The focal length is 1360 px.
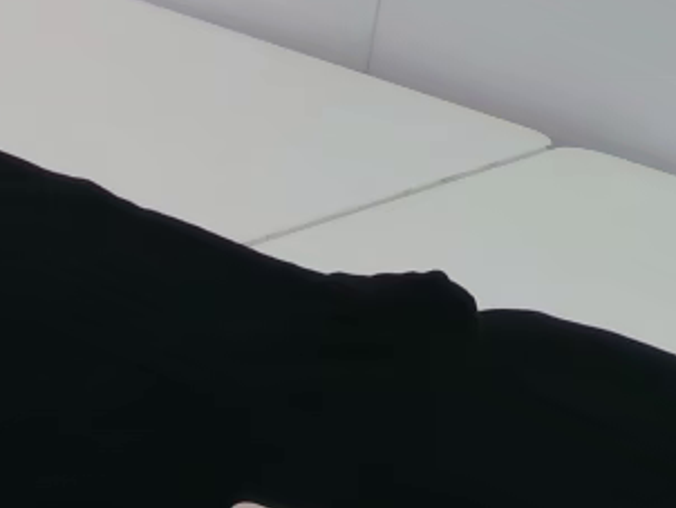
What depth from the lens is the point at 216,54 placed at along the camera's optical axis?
3.239ft

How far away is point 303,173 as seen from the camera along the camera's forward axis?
0.76m

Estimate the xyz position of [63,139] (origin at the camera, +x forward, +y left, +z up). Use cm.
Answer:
(73.9, 14.5, 6.1)

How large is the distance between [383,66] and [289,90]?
120 millimetres

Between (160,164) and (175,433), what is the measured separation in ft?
0.96

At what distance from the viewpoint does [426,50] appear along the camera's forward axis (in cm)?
100.3

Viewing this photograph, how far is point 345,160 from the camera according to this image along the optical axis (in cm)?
79.7

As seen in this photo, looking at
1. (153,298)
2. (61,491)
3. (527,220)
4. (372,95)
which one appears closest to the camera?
(61,491)

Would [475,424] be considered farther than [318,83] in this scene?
No

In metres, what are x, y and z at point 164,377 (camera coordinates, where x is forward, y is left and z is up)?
(0.495, 0.061, -0.044)

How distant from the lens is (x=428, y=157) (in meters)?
0.83

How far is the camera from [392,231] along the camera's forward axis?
0.69m

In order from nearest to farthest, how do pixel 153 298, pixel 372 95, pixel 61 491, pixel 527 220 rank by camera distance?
1. pixel 61 491
2. pixel 153 298
3. pixel 527 220
4. pixel 372 95

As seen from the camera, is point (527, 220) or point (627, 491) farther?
point (527, 220)

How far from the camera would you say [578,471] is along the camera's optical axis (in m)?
0.47

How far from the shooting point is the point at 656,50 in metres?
0.91

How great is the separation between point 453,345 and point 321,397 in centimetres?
7.7

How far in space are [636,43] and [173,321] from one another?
0.49 metres

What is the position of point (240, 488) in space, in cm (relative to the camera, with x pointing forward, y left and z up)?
(43.2, 3.0, -7.3)

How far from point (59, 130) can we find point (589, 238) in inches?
11.55

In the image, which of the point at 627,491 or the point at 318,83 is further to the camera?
the point at 318,83

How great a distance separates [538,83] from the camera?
0.96 meters

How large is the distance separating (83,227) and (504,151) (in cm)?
35.1
